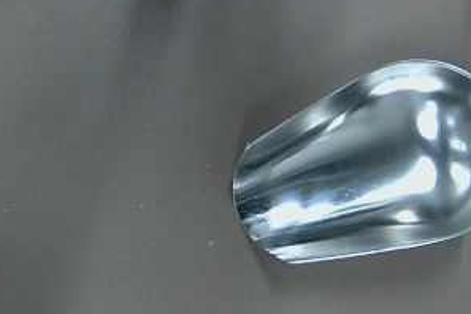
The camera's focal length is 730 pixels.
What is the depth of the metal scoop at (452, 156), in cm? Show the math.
Physical size ≈ 9.2 cm
Edge pixels: (436, 62), (465, 232)
Size in pixels = √((465 - 436)² + (232 - 62)²) = 172 px
Depth = focal length × physical size / size in pixels = 730 × 9.2 / 172 = 39.0 cm
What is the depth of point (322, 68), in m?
0.44
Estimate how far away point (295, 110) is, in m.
0.43
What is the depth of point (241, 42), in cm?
43.6
